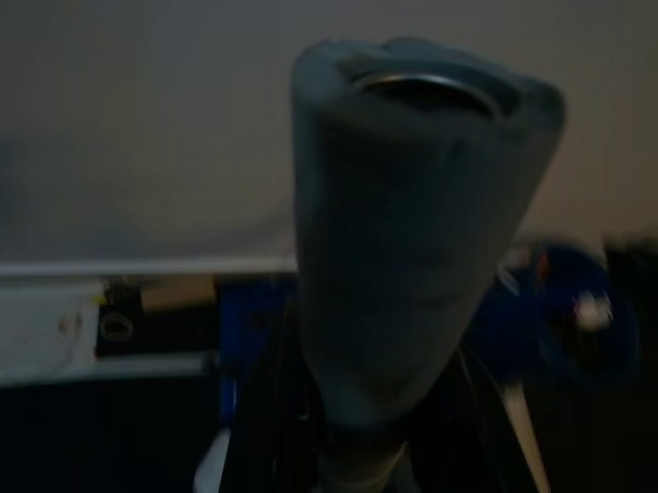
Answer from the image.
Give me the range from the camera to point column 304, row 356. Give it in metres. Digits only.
0.071
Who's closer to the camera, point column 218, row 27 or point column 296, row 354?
point column 296, row 354
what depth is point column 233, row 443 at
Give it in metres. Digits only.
0.065
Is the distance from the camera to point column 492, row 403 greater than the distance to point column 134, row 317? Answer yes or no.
No
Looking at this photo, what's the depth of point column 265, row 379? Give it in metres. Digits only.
0.069
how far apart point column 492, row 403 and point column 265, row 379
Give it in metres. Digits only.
0.038
